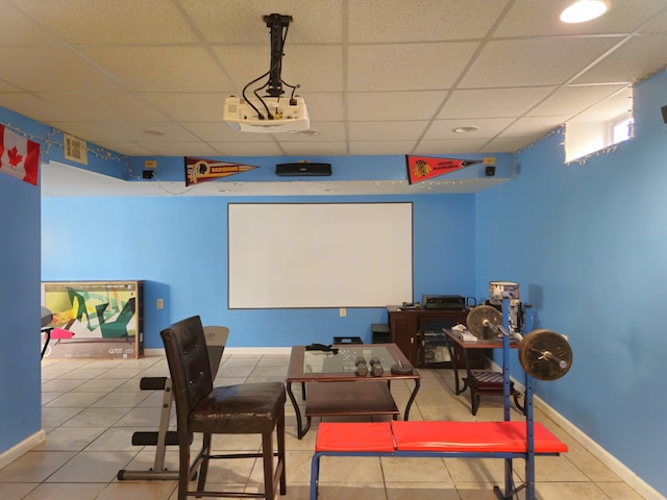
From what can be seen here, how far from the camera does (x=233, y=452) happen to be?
2.84 metres

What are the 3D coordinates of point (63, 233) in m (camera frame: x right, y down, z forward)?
(-4.03, -0.24, 5.50)

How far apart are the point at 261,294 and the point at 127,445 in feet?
9.02

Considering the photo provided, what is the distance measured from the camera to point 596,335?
2.72m

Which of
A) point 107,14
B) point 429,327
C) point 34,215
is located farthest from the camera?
point 429,327

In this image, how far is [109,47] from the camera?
1.88 m

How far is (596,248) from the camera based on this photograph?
2.73m

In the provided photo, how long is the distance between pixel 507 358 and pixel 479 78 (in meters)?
1.76

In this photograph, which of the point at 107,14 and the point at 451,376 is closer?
the point at 107,14

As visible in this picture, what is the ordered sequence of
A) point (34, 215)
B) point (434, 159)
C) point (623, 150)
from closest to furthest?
point (623, 150)
point (34, 215)
point (434, 159)

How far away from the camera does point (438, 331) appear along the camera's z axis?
4941mm

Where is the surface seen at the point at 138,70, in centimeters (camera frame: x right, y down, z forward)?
(-112, -103, 212)

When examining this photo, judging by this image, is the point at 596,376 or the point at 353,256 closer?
the point at 596,376

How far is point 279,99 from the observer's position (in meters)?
1.72

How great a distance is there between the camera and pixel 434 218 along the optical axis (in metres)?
5.51

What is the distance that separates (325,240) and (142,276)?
9.14 ft

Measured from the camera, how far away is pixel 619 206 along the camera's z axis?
2.50 meters

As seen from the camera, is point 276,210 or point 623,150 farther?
point 276,210

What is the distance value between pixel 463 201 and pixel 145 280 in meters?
4.88

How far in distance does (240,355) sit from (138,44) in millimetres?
4413

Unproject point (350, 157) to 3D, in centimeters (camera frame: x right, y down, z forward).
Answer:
(19, -104, 416)

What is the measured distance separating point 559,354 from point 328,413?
1.85 metres

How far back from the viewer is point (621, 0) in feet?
5.03
